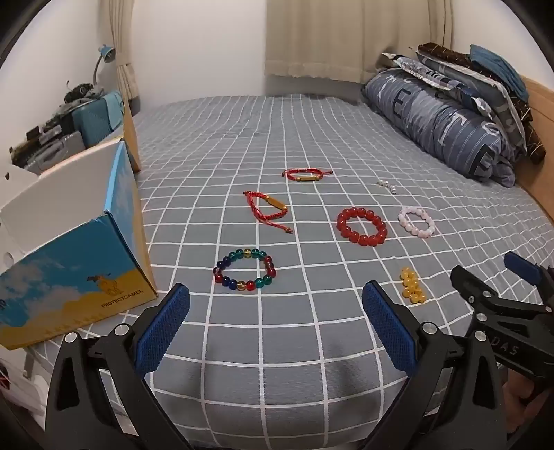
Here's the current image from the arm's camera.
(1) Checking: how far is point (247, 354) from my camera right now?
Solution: I'd estimate 154 millimetres.
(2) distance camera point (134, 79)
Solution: Approximately 859 millimetres.
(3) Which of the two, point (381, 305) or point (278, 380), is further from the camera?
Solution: Probably point (278, 380).
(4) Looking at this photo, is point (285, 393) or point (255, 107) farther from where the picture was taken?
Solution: Point (255, 107), it's more distant.
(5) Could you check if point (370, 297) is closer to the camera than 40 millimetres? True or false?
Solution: false
